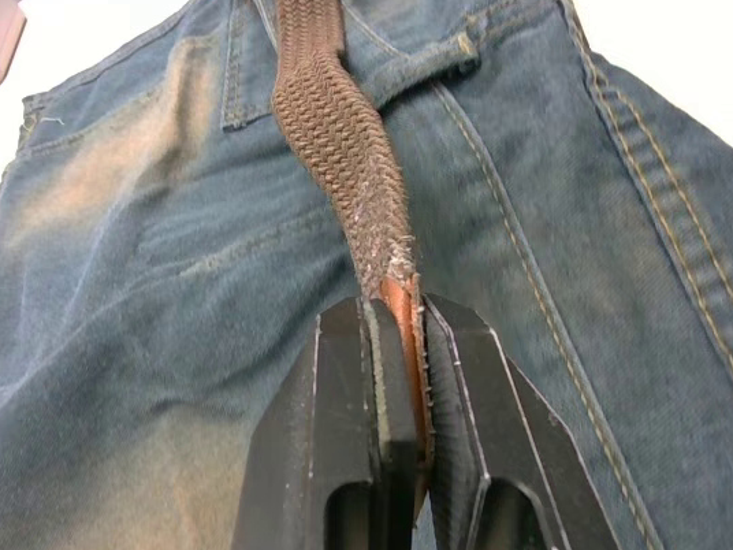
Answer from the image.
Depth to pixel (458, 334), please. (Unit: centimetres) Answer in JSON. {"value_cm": 7.3}
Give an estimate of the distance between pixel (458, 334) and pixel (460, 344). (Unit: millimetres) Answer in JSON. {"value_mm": 2}
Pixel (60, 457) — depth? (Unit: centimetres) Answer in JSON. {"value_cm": 18.7}
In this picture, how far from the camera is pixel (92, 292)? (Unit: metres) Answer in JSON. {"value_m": 0.229}
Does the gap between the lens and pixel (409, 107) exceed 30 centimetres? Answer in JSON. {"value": false}
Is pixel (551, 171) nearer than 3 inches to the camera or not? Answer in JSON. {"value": false}
